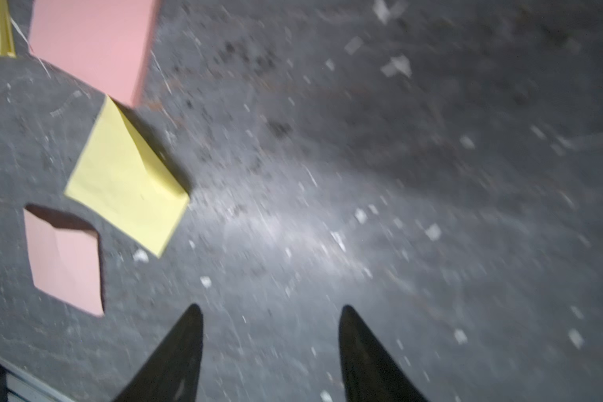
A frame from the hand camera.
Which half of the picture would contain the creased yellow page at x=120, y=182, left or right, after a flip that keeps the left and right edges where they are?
Left
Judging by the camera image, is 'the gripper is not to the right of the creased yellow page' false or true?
False
